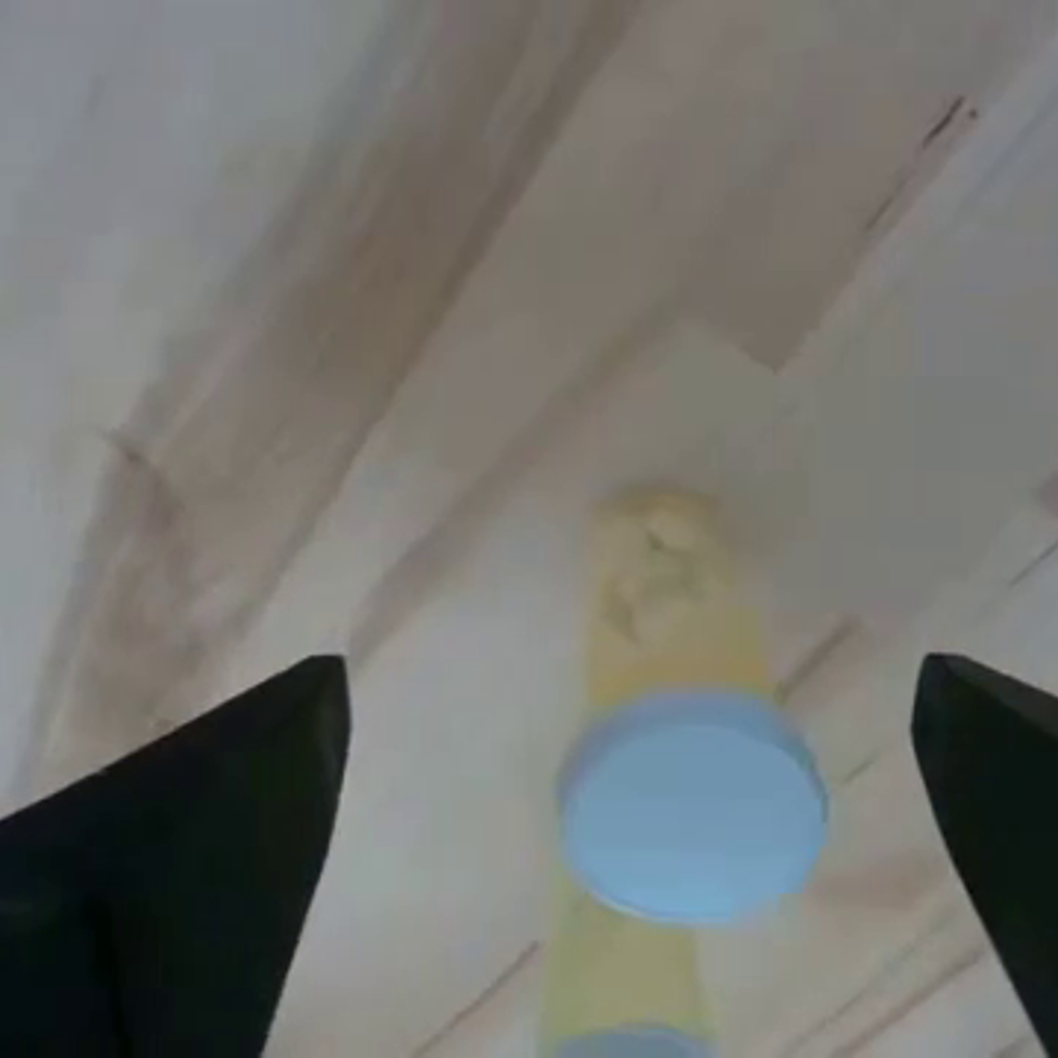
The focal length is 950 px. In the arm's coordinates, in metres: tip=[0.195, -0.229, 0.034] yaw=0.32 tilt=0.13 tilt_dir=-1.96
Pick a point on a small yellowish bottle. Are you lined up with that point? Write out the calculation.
Small yellowish bottle: pixel (692, 809)
Where the gripper would land: (636, 696)
Error right in the image ≈ 0.005 m
Error up in the image ≈ -0.001 m
Image right, in the arm's axes = (cos(yaw), sin(yaw)) = (cos(0.32), sin(0.32)) = (0.949, 0.315)
Image up, in the arm's axes = (-sin(yaw), cos(yaw)) = (-0.315, 0.949)
Move = error right × image right + error up × image up = 0.005 × (0.949, 0.315) + (-0.001) × (-0.315, 0.949) = (0.005, 0.001) m
Target = tip + move = (0.195, -0.229) + (0.005, 0.001) = (0.200, -0.228) m
Distance to move = √(0.005² + 0.001²) = 0.005 m
Lined up (within 0.02 m)? 0.005 < 0.02, so yes
